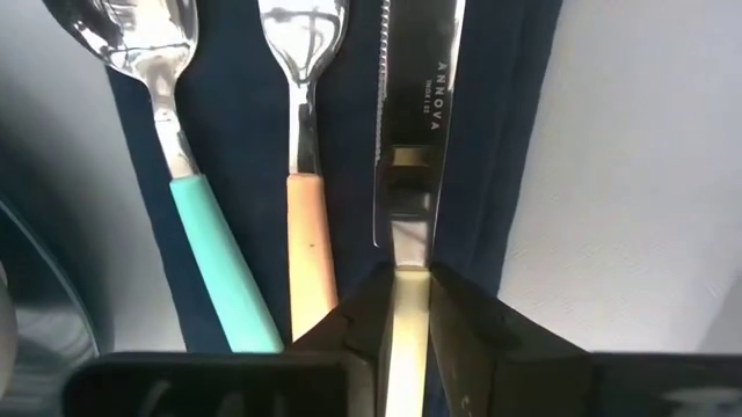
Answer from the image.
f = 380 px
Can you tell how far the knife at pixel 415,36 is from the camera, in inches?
3.5 in.

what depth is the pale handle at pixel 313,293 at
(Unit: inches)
4.4 in.

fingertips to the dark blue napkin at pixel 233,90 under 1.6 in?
No.

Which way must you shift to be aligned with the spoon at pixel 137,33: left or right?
Left.

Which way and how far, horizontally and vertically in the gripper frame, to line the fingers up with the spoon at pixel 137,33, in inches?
Left 2.7 in, up 2.5 in.

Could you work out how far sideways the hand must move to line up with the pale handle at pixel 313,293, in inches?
Left 1.1 in.

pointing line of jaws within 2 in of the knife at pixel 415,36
No.

